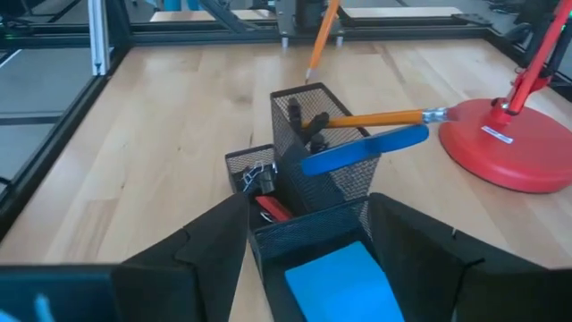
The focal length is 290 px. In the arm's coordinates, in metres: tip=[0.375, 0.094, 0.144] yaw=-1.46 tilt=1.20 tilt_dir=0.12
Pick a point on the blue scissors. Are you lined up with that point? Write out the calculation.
Blue scissors: pixel (365, 148)
Going straight down, the gripper lands: below the image
Offset right in the image ≈ 0.033 m
Offset up in the image ≈ 0.052 m
Image right, in the arm's axes = (cos(yaw), sin(yaw)) = (cos(-1.46), sin(-1.46)) = (0.111, -0.994)
Image up, in the arm's axes = (-sin(yaw), cos(yaw)) = (0.994, 0.111)
Move = offset right · image right + offset up · image up = 0.033 · (0.111, -0.994) + 0.052 · (0.994, 0.111) = (0.055, -0.027) m
New position = tip + move = (0.375, 0.094) + (0.055, -0.027) = (0.430, 0.067) m
Length of the move = √(0.055² + (-0.027)²) = 0.061 m
Lined up (within 0.02 m)? 0.061 ≥ 0.02, so no
